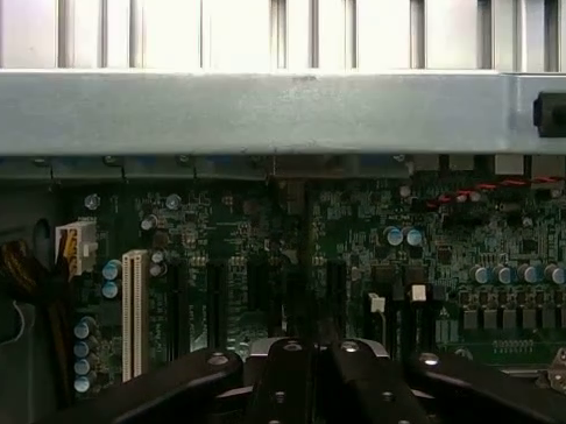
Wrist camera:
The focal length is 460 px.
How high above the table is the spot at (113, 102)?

16.7 centimetres

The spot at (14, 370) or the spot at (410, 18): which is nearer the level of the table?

the spot at (410, 18)

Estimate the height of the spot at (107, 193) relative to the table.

1.5 centimetres

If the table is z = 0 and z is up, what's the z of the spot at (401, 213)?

1.8 centimetres

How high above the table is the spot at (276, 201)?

1.7 centimetres

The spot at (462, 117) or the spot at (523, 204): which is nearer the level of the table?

the spot at (523, 204)

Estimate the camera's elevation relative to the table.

25.6 centimetres

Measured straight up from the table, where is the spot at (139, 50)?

0.0 centimetres

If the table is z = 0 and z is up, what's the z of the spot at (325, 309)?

2.0 centimetres

